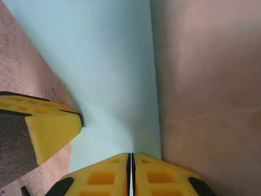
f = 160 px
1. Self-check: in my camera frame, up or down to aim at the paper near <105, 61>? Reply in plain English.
Up, in its own frame.
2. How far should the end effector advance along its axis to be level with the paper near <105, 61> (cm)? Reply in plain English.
Around 2.7 cm to go.
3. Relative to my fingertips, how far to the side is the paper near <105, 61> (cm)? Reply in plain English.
Something like 1.5 cm to the left.
